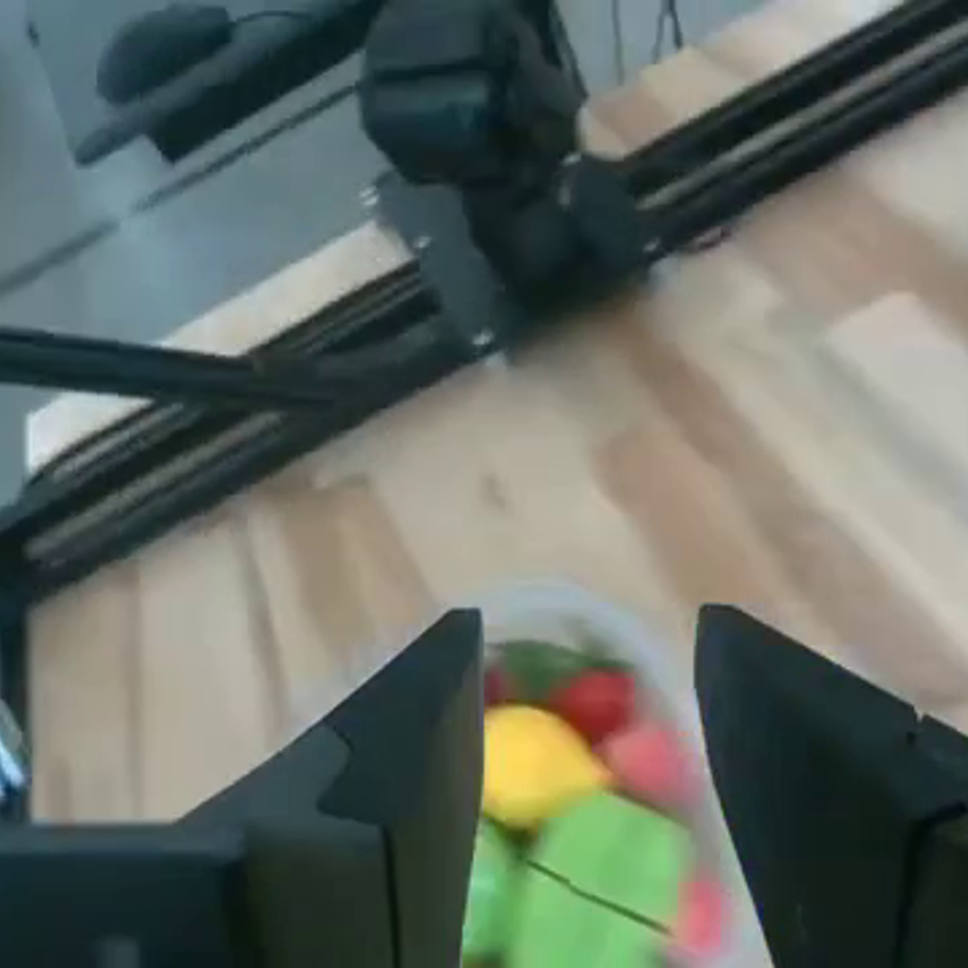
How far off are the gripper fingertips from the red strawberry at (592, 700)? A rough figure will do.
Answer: 21 cm
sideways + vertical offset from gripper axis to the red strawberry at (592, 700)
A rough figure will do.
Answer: right: 2 cm, down: 13 cm
